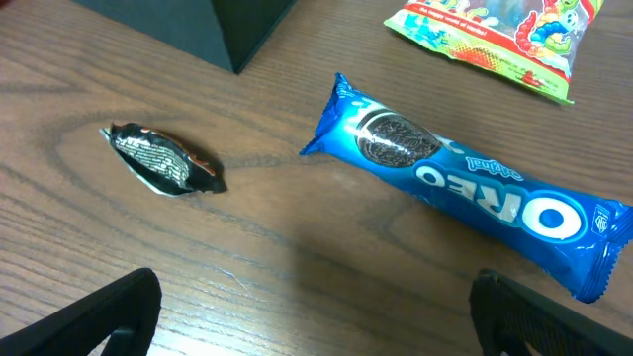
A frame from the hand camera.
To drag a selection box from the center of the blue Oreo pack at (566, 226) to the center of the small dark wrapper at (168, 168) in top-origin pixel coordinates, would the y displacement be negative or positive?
Negative

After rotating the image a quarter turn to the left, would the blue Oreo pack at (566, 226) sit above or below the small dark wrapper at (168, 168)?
Above

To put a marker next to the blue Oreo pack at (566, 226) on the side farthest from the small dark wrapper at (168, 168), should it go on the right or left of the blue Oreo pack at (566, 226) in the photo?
Right

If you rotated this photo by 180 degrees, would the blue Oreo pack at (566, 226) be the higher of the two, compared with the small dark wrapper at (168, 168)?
Yes

